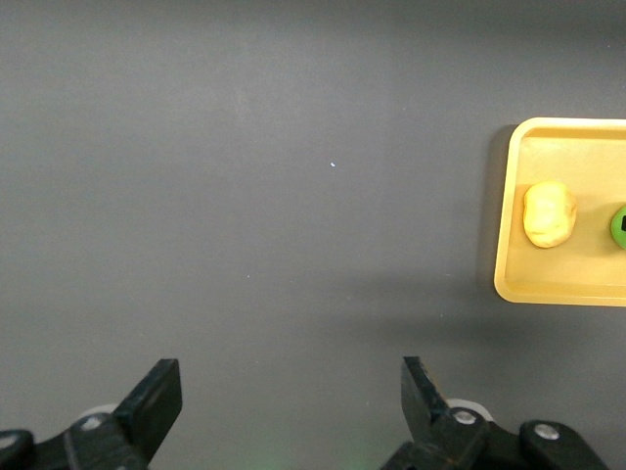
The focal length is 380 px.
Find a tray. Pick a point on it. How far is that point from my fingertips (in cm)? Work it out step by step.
Where the fingertips would meet: at (292, 382), depth ≈ 16.4 cm
Tray: at (577, 152), depth ≈ 53.9 cm
Ahead = object depth - fingertip depth = 53.9 - 16.4 = 37.5 cm
Right of the fingertips ≈ 38.6 cm
Down from the fingertips ≈ -18.7 cm
Total distance = sqrt(ahead^2 + right^2 + down^2) = sqrt(37.5^2 + 38.6^2 + (-18.7)^2) = 57.0 cm
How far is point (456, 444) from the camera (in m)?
0.093
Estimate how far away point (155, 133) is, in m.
0.563
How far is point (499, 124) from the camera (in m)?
0.541
